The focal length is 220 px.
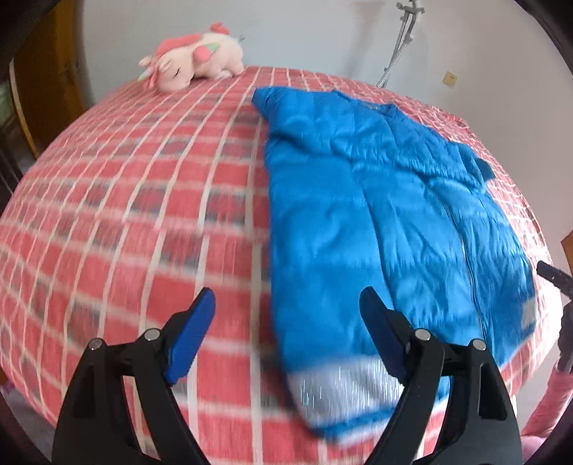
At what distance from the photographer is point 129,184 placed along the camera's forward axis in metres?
0.221

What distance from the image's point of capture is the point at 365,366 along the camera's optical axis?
0.123 metres

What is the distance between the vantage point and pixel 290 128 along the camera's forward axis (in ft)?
0.833

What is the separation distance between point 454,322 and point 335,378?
0.136 meters

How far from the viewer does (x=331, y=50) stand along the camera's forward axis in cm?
83.2

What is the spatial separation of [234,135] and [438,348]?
1.102 feet

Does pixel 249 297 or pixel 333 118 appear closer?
pixel 249 297

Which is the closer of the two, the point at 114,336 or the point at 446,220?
the point at 114,336

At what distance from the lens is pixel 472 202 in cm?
25.4

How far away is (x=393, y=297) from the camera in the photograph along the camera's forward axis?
16.8cm

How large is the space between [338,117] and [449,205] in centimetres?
20.3

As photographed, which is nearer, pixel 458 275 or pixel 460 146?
pixel 458 275

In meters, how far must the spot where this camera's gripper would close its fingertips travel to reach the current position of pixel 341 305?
0.046

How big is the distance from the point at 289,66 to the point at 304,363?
128.3 centimetres

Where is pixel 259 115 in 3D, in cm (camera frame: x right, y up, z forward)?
(-5.1, 21.4, 34.9)

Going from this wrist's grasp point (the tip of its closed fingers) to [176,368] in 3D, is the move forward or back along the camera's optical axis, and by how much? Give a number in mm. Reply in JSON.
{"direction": "back", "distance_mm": 69}

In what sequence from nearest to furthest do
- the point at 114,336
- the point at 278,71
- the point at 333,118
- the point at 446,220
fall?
1. the point at 114,336
2. the point at 446,220
3. the point at 333,118
4. the point at 278,71

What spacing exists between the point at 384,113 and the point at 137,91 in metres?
0.701

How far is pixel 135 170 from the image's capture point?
0.776ft

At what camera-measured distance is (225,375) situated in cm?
13.3

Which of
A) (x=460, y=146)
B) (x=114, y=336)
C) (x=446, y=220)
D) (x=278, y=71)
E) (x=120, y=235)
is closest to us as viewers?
(x=114, y=336)

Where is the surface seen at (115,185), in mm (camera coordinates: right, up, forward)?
(-226, 64, 217)

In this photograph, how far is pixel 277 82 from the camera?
49.1cm

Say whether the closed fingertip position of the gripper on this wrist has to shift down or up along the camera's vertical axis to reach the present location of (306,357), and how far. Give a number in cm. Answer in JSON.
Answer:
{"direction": "down", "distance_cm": 4.4}

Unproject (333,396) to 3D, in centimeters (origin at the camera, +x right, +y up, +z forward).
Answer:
(2.9, -10.2, 11.0)

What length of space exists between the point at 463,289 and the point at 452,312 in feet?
0.120

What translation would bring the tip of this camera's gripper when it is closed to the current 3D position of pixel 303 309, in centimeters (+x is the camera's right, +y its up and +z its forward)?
(1.1, -1.6, 1.3)
